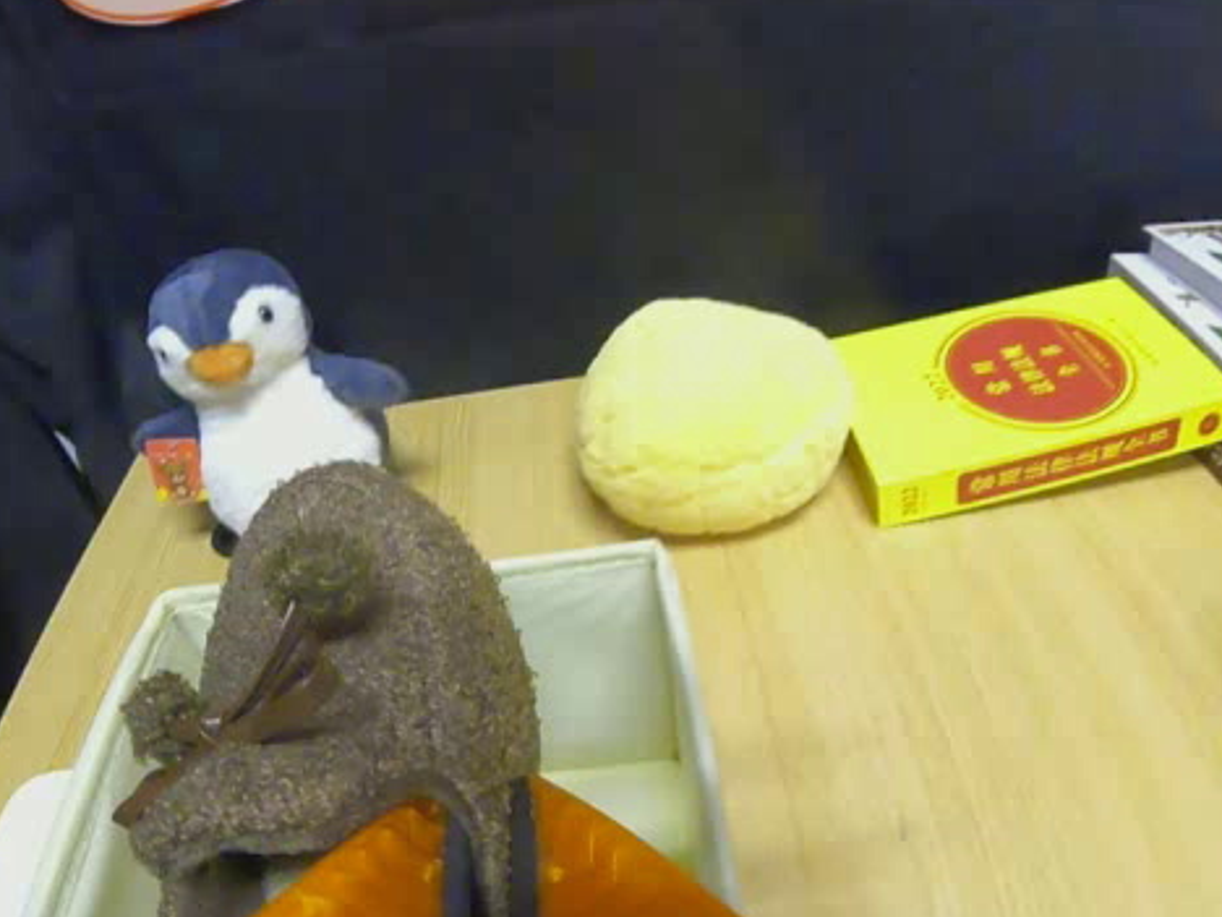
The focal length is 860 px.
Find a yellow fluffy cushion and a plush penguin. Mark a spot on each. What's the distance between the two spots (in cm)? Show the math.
Yellow fluffy cushion: at (719, 393), depth ≈ 45.9 cm
Plush penguin: at (291, 398), depth ≈ 51.4 cm
Difference in the image plane ≈ 24.8 cm
Depth difference = 51.4 - 45.9 = 5.5 cm
Straight-line distance = √(difference in the image plane² + depth difference²) = √(24.8² + 5.5²) = 25.4 cm
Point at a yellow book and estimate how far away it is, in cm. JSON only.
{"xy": [1032, 393], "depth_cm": 48.2}
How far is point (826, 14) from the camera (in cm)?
56.4
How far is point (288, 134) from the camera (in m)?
0.679
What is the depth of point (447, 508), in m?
0.576
